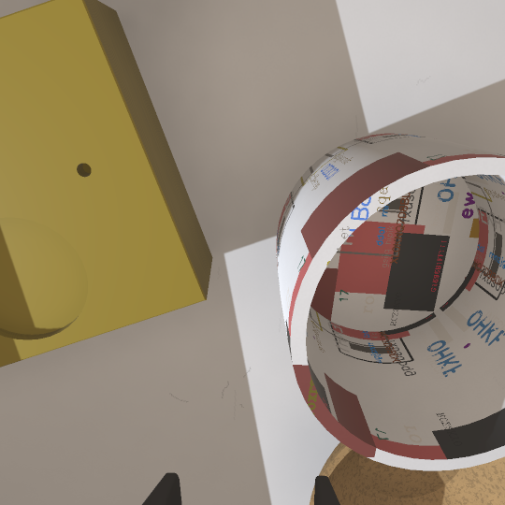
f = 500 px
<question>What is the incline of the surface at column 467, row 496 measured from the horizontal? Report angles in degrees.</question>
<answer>44°</answer>
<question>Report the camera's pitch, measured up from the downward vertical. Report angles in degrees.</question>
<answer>19°</answer>
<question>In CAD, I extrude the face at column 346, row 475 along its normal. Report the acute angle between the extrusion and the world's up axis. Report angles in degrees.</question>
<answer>44°</answer>
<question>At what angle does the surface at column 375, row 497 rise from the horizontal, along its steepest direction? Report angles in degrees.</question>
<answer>42°</answer>
